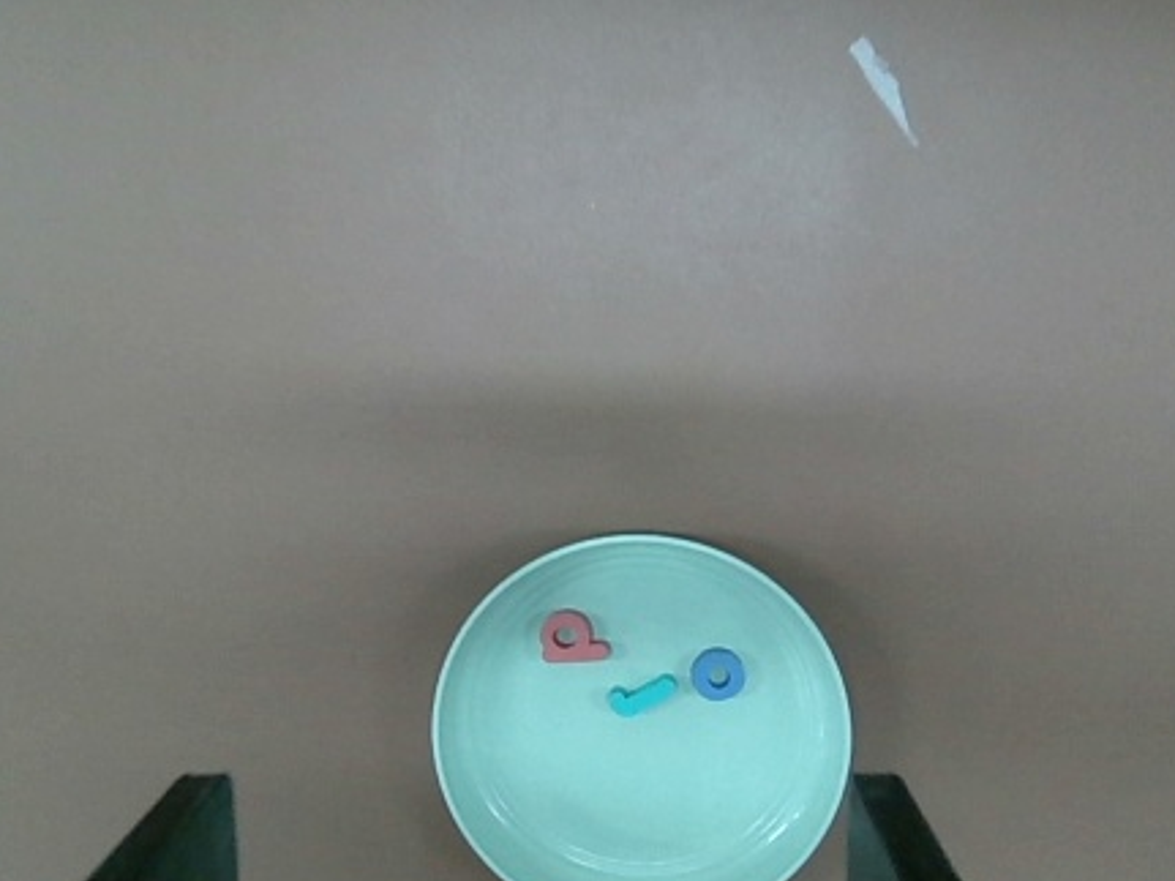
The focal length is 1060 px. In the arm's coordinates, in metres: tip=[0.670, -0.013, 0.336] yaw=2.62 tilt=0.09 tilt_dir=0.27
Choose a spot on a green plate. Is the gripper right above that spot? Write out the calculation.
Green plate: pixel (642, 808)
Going straight down, the gripper lands at: (635, 418)
Gap right in the picture ≈ 0.001 m
Gap up in the picture ≈ -0.196 m
Picture right, in the arm's axes = (cos(yaw), sin(yaw)) = (cos(2.62), sin(2.62)) = (-0.867, 0.498)
Picture up, in the arm's axes = (-sin(yaw), cos(yaw)) = (-0.498, -0.867)
Move = gap right × picture right + gap up × picture up = 0.001 × (-0.867, 0.498) + (-0.196) × (-0.498, -0.867) = (0.097, 0.170) m
Target = tip + move = (0.670, -0.013) + (0.097, 0.170) = (0.767, 0.157) m
Length of the move = √(0.097² + 0.170²) = 0.196 m
Lined up (within 0.02 m)? 0.196 ≥ 0.02, so no
